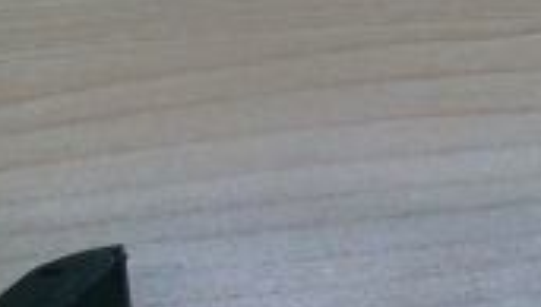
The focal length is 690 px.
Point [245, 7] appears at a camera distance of 146 mm.
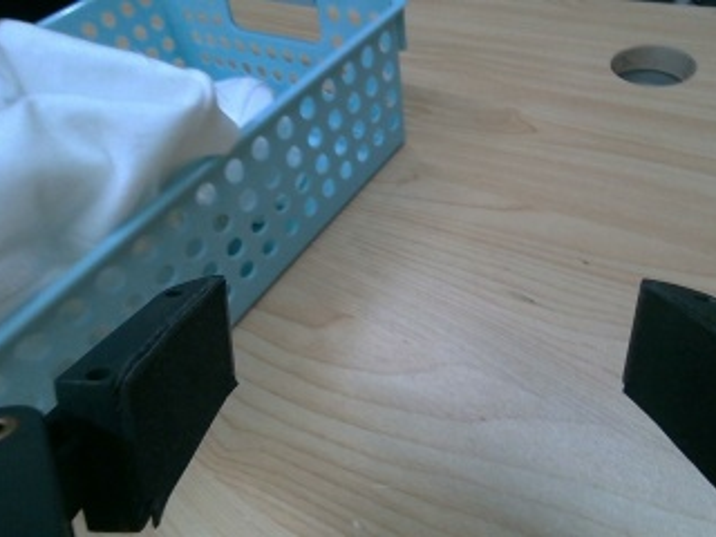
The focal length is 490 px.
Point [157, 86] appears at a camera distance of 165 mm.
